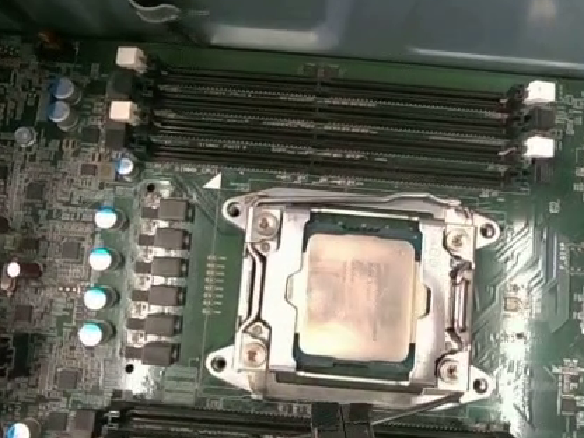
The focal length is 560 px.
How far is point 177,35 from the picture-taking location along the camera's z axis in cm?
21.2

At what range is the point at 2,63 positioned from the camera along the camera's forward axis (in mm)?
215

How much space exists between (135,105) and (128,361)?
91 mm

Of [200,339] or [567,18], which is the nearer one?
[567,18]

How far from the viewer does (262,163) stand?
0.207 m

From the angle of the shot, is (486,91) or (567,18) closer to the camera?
(567,18)

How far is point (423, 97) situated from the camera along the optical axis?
20.8cm

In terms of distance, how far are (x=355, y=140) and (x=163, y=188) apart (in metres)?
0.074

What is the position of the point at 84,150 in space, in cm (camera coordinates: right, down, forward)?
(-7.8, -2.6, 21.0)

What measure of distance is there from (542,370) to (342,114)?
0.390 feet

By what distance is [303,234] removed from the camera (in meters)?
0.200

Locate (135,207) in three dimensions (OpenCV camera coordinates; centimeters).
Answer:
(-5.8, -0.4, 20.7)

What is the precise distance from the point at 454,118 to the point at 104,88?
0.438 feet

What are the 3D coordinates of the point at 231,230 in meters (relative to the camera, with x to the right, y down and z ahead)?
(-0.022, 0.004, 0.206)

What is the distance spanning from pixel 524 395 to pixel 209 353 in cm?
11.4

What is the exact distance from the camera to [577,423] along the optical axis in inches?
7.70

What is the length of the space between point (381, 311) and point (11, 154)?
149 millimetres

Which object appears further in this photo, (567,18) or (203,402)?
(203,402)

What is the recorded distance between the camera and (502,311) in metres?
0.201

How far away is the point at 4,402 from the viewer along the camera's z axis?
20.0 cm

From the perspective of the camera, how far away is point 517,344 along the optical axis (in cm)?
19.9
